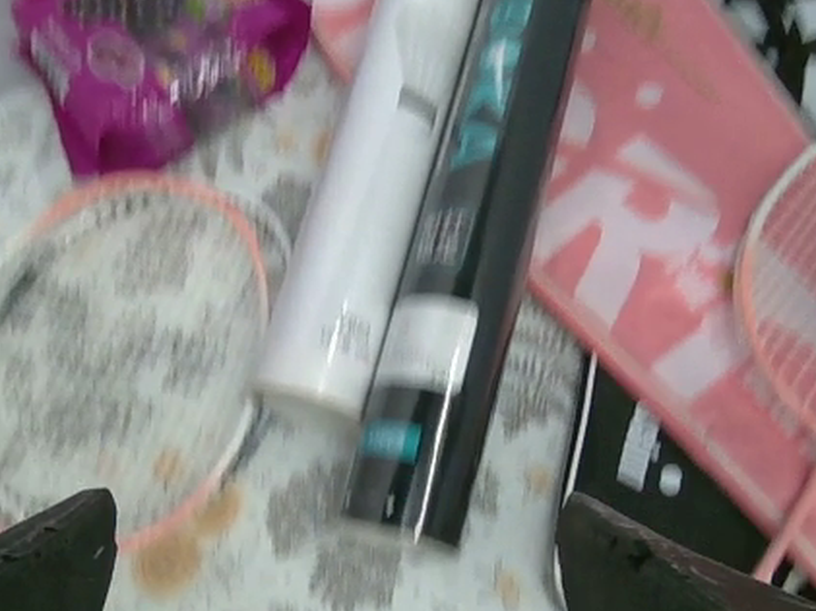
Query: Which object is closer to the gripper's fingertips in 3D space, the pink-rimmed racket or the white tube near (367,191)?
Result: white tube
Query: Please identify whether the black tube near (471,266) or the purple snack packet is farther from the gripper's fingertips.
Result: purple snack packet
